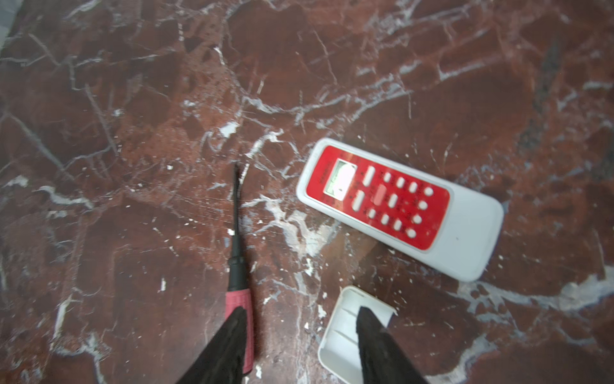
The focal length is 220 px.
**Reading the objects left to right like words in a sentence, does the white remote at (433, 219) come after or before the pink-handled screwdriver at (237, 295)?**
after

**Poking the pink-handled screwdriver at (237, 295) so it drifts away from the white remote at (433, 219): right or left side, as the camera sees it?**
right

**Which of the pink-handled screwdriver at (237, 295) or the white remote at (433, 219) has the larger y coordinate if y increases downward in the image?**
the pink-handled screwdriver

